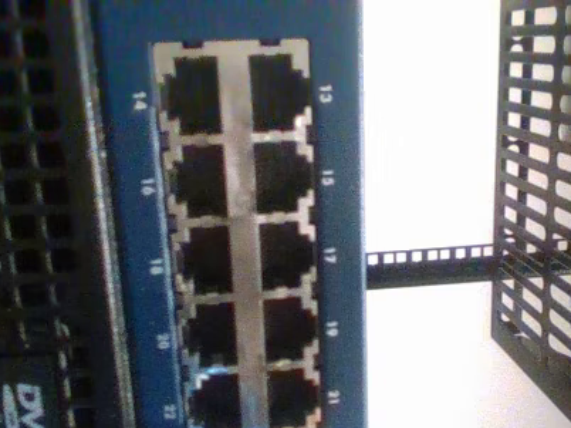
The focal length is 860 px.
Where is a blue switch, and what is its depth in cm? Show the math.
Location: (135, 214)
Opposite edges: (125, 312), (366, 294)
Size in the image = √((366 - 125)² + (312 - 294)²) = 242 px
True size ≈ 4.4 cm
Depth = focal length · true size / size in the image = 860 · 4.4 / 242 = 15.6 cm
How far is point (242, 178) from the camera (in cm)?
15.0
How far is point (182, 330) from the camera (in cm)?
15.7
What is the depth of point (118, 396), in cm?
14.9
